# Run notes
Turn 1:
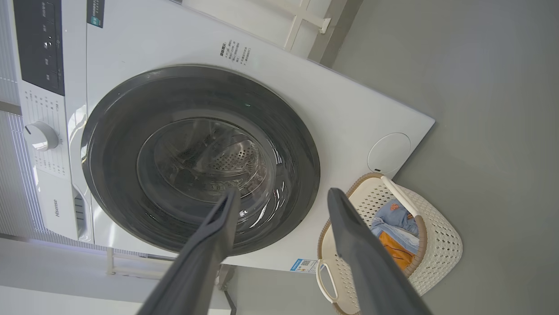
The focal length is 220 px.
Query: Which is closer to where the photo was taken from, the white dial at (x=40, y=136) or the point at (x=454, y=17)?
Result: the white dial at (x=40, y=136)
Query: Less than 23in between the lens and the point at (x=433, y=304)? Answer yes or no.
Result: yes
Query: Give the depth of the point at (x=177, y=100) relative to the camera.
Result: 13.9in
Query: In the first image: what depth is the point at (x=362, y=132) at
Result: 18.5in
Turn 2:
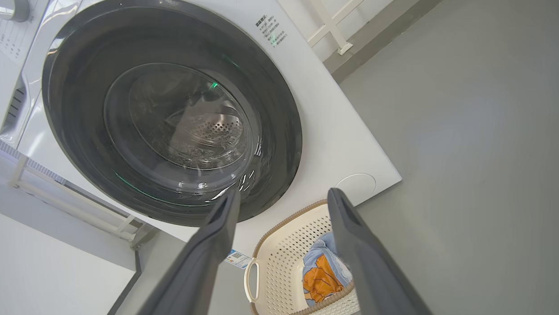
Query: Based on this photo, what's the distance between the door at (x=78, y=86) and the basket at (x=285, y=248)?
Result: 22.1in
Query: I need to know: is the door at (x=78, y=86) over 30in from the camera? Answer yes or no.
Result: no
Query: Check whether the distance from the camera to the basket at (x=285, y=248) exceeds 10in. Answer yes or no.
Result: yes
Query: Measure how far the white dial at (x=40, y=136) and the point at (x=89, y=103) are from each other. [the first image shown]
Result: 4.7in
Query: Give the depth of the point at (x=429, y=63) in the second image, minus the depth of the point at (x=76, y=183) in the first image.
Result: 12.2in
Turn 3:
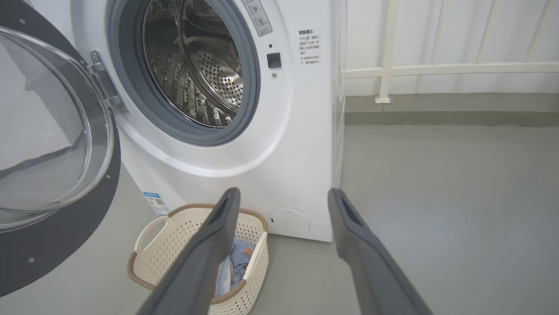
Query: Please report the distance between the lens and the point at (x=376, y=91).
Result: 44.7in
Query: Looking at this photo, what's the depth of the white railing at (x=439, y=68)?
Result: 37.5in
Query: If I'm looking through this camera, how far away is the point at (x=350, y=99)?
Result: 45.5in
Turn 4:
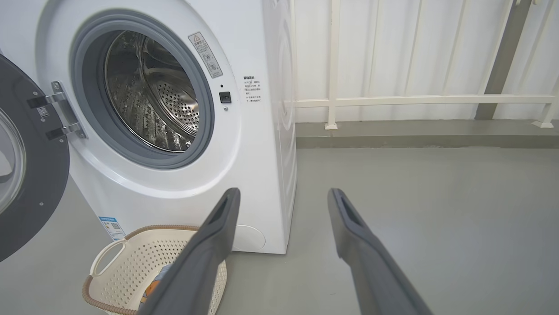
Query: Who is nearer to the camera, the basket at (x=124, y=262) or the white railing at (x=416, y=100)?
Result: the basket
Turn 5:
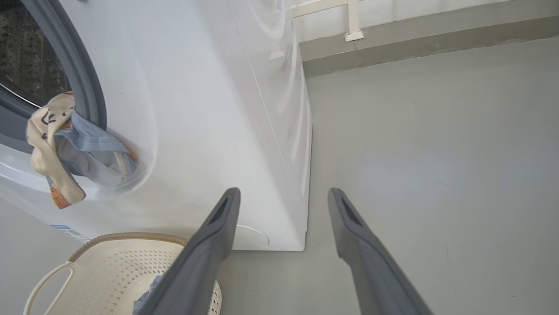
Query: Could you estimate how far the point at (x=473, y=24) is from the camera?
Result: 28.2in
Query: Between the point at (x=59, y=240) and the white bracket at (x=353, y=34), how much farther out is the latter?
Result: 9.3in
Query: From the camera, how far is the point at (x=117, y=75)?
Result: 7.7in
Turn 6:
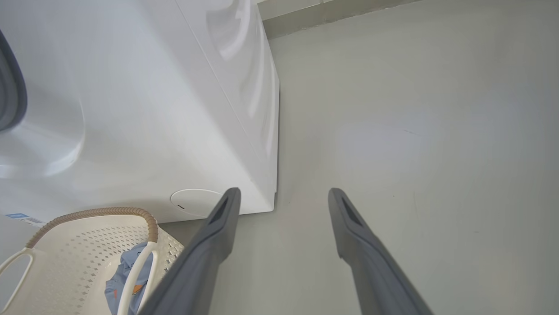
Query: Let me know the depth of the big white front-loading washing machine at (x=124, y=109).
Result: 8.0in
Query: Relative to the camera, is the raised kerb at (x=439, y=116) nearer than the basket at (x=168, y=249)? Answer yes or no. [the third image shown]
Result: no
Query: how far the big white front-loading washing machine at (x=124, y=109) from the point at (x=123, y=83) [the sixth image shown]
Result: 1.3in
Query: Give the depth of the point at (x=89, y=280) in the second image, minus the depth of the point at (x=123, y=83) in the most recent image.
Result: 48.2in
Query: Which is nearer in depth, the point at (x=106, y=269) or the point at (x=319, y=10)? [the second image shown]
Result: the point at (x=319, y=10)
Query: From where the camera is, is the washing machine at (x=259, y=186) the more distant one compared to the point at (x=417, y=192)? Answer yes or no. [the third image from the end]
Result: no
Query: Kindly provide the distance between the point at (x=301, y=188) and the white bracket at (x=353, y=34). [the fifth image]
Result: 29.0in
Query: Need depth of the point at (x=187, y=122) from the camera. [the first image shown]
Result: 16.2in
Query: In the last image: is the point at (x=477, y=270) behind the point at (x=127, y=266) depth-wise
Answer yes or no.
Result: no
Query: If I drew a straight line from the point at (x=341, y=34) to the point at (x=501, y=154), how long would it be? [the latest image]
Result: 21.5in
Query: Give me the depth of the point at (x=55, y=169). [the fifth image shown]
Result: 9.3in
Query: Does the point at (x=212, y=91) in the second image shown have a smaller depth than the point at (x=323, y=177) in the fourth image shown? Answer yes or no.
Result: yes
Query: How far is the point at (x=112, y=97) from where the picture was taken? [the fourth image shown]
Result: 21.4in
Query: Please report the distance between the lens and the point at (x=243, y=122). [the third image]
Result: 17.2in
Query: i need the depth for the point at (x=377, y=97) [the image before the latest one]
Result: 26.5in
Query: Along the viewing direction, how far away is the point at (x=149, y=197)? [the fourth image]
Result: 22.2in
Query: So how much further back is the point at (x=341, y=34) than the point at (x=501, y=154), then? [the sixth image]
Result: 13.9in
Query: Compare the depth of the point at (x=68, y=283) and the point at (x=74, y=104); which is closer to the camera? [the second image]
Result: the point at (x=74, y=104)
